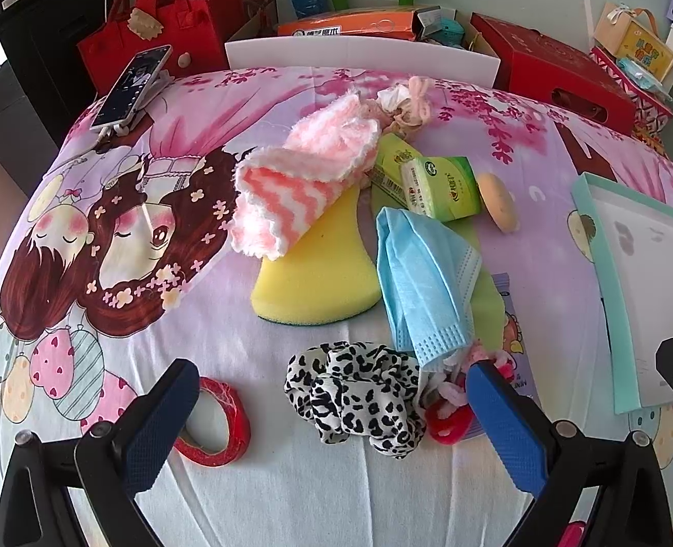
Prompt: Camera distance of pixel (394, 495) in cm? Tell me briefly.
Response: Somewhere near 14.8 centimetres.

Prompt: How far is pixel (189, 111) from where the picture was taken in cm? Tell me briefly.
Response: 32.0 centimetres or so.

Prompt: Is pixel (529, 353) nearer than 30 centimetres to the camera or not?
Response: Yes.

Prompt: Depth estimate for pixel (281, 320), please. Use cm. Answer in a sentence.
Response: It's 18.5 centimetres away.

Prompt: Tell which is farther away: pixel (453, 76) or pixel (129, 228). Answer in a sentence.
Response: It's pixel (453, 76).

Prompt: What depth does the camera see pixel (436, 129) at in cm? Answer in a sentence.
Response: Its depth is about 29.7 centimetres.

